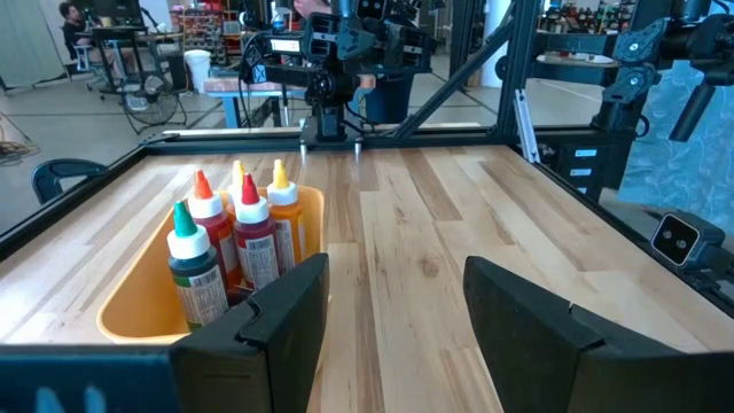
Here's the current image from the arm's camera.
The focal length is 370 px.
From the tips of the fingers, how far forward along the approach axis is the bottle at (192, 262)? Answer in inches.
5.7

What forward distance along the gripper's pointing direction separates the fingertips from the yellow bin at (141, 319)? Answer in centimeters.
12.5

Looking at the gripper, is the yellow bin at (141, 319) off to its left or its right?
left

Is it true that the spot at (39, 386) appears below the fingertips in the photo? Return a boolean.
True

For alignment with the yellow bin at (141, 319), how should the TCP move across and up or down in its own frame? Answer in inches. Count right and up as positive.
-6.9, -4.3

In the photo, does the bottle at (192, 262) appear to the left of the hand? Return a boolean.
True

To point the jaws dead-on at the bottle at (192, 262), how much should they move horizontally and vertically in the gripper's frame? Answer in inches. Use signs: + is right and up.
-5.5, -2.9

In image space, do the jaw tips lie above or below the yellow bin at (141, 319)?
Above

